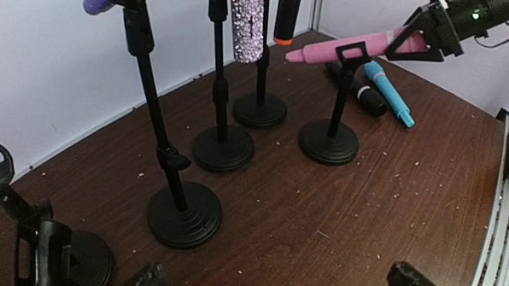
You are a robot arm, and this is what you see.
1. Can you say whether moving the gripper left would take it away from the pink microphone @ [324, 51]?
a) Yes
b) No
a
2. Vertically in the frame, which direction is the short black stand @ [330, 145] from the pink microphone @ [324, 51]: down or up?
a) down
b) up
a
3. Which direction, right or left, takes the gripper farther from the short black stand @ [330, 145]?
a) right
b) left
b
